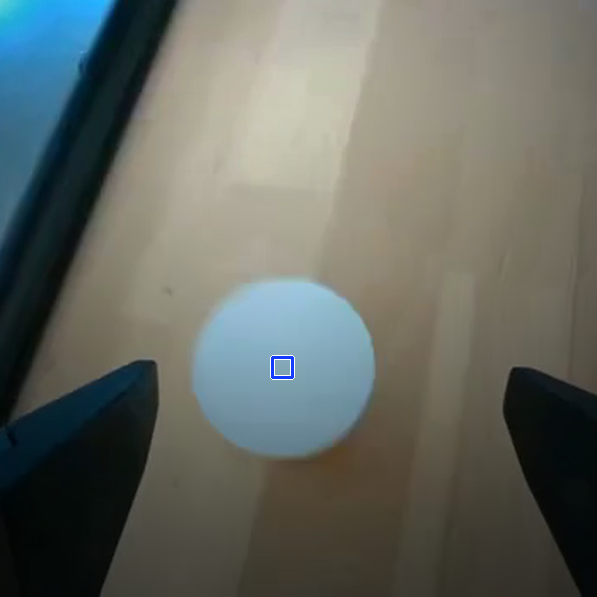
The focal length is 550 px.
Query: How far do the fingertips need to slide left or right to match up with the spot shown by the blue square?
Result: Something like 1.0 centimeters to the left.
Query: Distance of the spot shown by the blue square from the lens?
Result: Looks like 13.3 centimeters.
